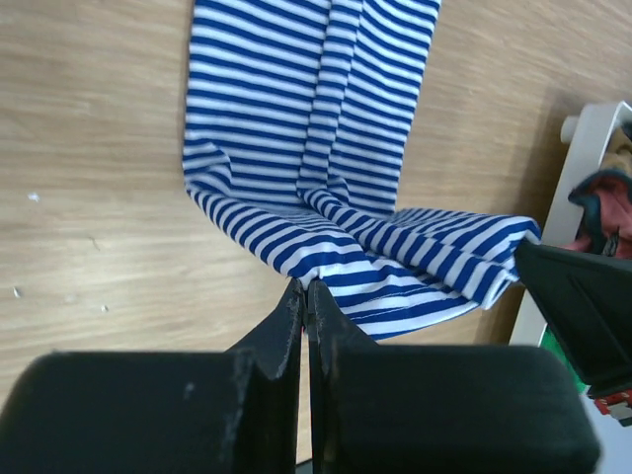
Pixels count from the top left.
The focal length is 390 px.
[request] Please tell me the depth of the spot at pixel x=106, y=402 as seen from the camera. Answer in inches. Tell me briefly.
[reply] Maybe 1.2 inches.
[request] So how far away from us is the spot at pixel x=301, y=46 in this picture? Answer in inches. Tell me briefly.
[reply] 10.0 inches or so.
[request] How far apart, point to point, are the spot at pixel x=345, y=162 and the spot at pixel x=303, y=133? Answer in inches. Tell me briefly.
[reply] They're about 1.6 inches apart.
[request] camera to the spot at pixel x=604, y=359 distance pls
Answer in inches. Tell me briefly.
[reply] The spot at pixel x=604, y=359 sits about 7.8 inches away.
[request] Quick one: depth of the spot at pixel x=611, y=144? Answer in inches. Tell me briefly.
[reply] Close to 17.2 inches.
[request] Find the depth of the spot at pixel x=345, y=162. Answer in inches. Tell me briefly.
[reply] 11.6 inches.
